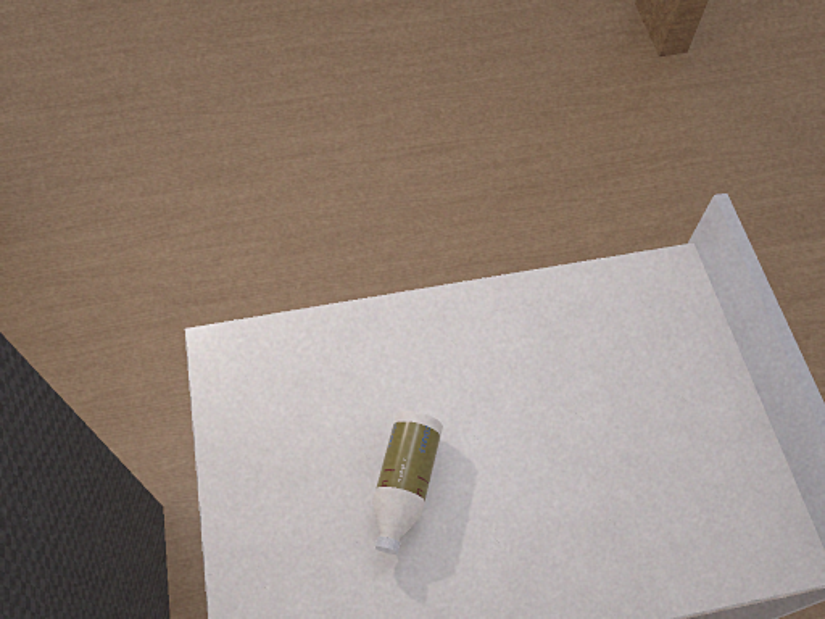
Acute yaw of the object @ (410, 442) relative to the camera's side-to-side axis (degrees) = 76
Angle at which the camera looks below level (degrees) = 62
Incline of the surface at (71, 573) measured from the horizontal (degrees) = 90
